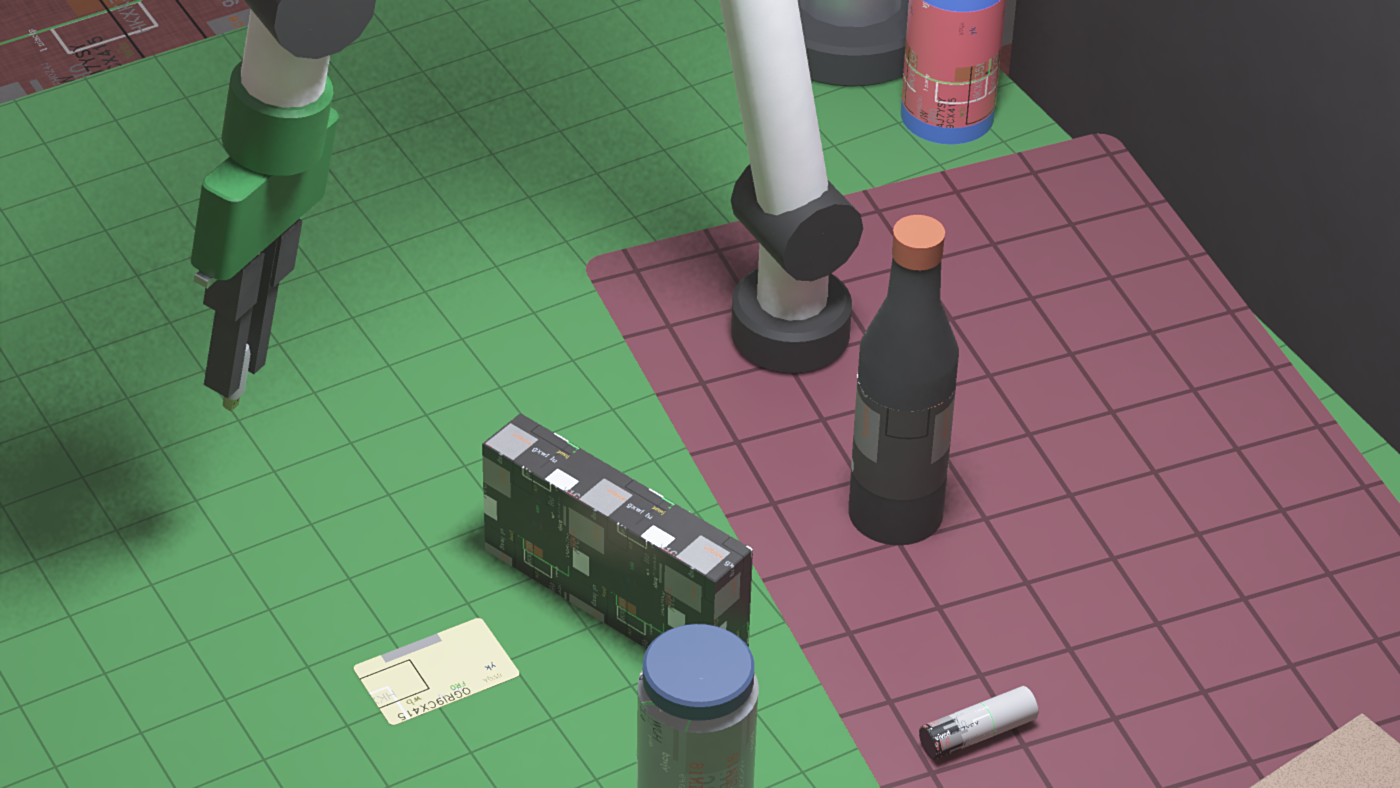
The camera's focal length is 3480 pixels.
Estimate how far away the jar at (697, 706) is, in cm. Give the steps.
Actual span ≈ 6.5 cm
Edges: (637, 705), (757, 707)
Apparent span = sqrt((757 - 637)^2 + (707 - 705)^2) = 120 px
Distance from the camera = focal length * actual span / apparent span = 3480 * 6.5 / 120 = 188.5 cm
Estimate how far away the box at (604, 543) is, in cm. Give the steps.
Actual span ≈ 19.0 cm
Edges: (483, 472), (749, 628)
Apparent span = sqrt((749 - 483)^2 + (628 - 472)^2) = 308 px
Distance from the camera = focal length * actual span / apparent span = 3480 * 19.0 / 308 = 214.7 cm
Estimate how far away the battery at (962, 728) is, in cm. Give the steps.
Actual span ≈ 7.4 cm
Edges: (922, 744), (1035, 700)
Apparent span = sqrt((1035 - 922)^2 + (744 - 700)^2) = 121 px
Distance from the camera = focal length * actual span / apparent span = 3480 * 7.4 / 121 = 212.8 cm
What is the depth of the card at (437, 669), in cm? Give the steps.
Actual span ≈ 8.5 cm
Edges: (371, 696), (500, 645)
Apparent span = sqrt((500 - 371)^2 + (696 - 645)^2) = 139 px
Distance from the camera = focal length * actual span / apparent span = 3480 * 8.5 / 139 = 212.8 cm
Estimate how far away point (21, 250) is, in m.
2.357
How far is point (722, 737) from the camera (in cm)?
189.2
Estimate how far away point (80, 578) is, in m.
2.133
